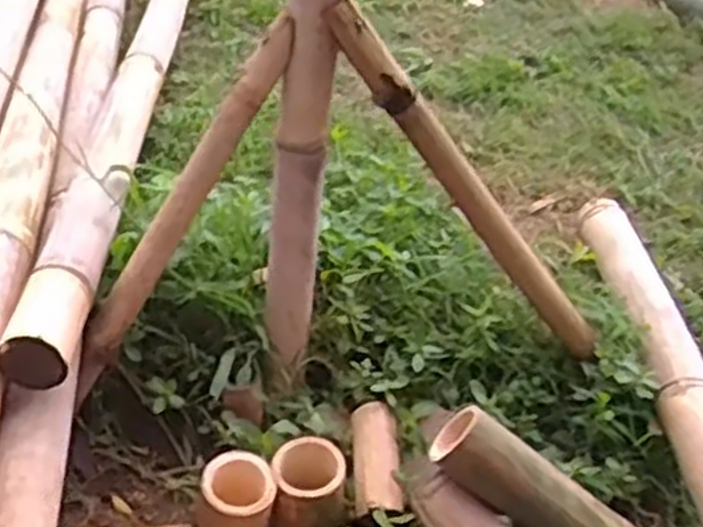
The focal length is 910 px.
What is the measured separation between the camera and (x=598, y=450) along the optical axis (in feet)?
3.703

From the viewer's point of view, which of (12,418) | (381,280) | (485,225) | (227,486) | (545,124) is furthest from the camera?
(545,124)

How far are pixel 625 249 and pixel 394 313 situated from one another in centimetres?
35.2

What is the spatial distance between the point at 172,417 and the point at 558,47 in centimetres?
131.8

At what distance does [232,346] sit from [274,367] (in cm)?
5.8

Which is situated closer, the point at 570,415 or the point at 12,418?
the point at 12,418

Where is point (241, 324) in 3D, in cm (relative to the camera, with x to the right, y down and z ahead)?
(-13.7, 7.6, 114.4)

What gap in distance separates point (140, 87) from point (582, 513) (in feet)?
2.888

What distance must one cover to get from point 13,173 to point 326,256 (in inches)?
16.05

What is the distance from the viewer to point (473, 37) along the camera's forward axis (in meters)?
2.024

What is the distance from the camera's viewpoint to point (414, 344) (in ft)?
3.766

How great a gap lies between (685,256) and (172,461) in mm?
822

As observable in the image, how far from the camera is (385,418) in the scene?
1.085 meters

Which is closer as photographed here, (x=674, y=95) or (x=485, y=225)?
(x=485, y=225)

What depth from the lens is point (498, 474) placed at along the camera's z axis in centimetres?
98.0

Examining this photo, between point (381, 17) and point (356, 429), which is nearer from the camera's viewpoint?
point (356, 429)

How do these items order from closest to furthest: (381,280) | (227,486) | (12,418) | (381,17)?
(12,418)
(227,486)
(381,280)
(381,17)

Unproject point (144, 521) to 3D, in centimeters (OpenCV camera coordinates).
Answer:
(-23.1, 28.8, 102.6)

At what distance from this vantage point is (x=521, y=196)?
1.510 metres

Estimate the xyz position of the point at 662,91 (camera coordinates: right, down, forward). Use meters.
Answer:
(0.645, -0.358, 1.869)

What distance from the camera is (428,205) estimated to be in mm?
1348

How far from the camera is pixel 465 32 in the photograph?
6.694ft

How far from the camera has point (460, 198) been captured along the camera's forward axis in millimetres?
1031
